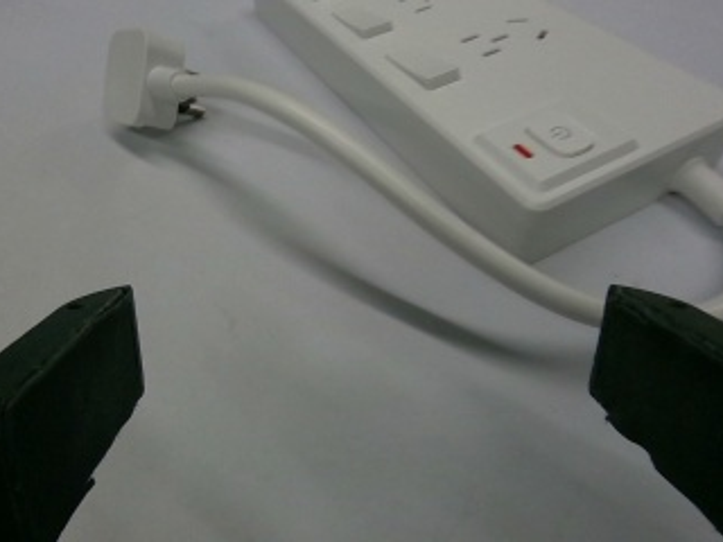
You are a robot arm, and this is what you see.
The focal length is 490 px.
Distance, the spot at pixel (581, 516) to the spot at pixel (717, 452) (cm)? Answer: Best guess: 4.6 cm.
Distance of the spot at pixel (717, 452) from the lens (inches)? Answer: The depth is 2.9 in.
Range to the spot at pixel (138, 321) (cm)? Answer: Roughly 14.3 cm from the viewpoint.
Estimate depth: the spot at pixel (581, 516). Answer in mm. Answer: It's about 109 mm away.
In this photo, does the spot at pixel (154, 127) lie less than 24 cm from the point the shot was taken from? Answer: Yes
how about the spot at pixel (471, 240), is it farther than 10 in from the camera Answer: No
